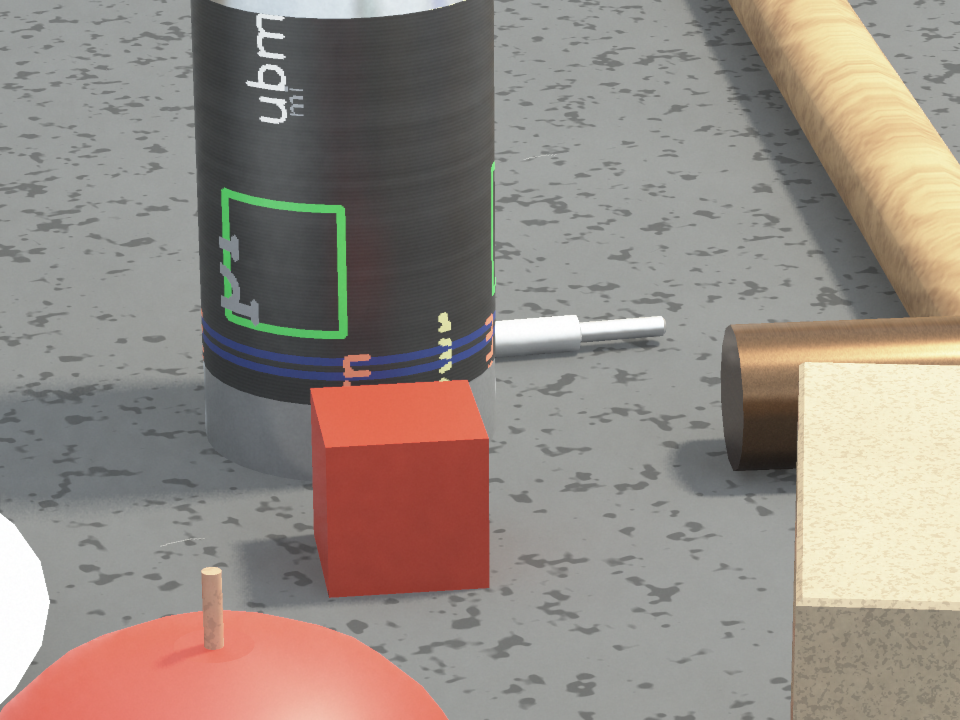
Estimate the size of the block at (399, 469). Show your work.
Actual size: about 3.8 cm
Edge pixels: (395, 384), (407, 592)
Apparent size = sqrt((407 - 395)^2 + (592 - 384)^2) = 208 px
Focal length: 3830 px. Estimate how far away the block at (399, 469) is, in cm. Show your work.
Depth = focal length * actual size / apparent size = 3830 * 3.8 / 208 = 70.0 cm
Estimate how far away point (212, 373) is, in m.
0.705
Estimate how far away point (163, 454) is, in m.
0.709
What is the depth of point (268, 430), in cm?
69.6
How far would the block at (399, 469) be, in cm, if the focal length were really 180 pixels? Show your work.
Depth = focal length * actual size / apparent size = 180 * 3.8 / 208 = 3.3 cm
